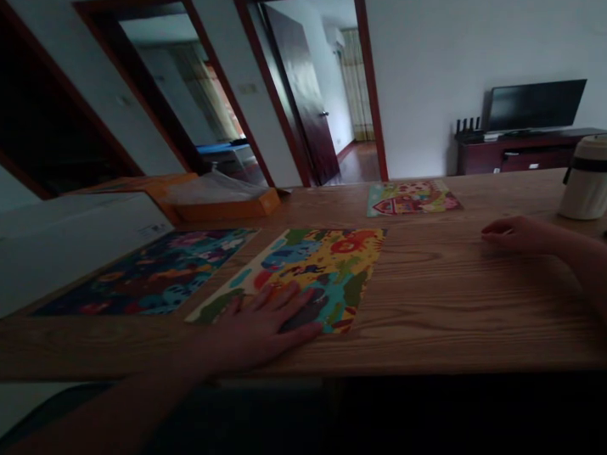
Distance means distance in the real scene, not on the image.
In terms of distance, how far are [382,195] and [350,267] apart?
15.66 inches

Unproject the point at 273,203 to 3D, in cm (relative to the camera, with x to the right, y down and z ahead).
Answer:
(-7.5, -8.7, 80.9)

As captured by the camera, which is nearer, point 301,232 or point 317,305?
point 317,305

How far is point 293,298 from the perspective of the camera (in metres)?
0.396

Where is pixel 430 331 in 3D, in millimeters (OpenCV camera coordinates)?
(142, 160, 275)

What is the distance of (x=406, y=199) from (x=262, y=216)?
0.388m

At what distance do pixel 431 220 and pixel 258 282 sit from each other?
370mm

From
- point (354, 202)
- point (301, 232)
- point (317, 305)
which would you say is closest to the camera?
point (317, 305)

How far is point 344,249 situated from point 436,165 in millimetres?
2499

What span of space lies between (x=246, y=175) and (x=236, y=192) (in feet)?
16.888

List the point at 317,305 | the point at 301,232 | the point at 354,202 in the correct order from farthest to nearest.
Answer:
the point at 354,202 → the point at 301,232 → the point at 317,305

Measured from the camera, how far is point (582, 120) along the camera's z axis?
1877 millimetres

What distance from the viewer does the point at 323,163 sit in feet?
11.324

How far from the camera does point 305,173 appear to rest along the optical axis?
10.417 ft

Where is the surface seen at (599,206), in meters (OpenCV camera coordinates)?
(0.535, -0.058, 0.368)

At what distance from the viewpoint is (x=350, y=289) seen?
387 mm

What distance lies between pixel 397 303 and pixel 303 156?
2.868 metres

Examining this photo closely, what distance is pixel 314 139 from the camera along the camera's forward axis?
10.336 feet

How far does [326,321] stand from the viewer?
0.336m

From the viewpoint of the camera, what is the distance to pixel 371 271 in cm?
41.7

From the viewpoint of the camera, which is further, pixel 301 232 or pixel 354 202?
pixel 354 202

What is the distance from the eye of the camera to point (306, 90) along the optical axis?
292.7 cm
